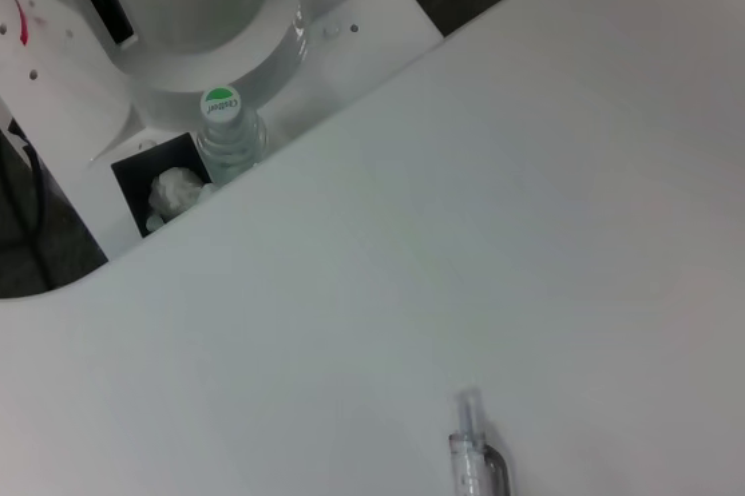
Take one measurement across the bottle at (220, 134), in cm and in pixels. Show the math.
True span ≈ 5.5 cm
Endpoints: (196, 147), (258, 116)
Apparent span = √((258 - 196)² + (147 - 116)²) = 69 px
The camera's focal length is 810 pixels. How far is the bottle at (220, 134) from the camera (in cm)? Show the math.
Distance = focal length × true span / apparent span = 810 × 5.5 / 69 = 64.6 cm
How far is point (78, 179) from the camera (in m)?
0.748
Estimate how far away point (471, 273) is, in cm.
24.9
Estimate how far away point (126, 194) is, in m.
0.649
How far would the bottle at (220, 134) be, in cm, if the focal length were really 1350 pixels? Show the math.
Distance = focal length × true span / apparent span = 1350 × 5.5 / 69 = 107.6 cm
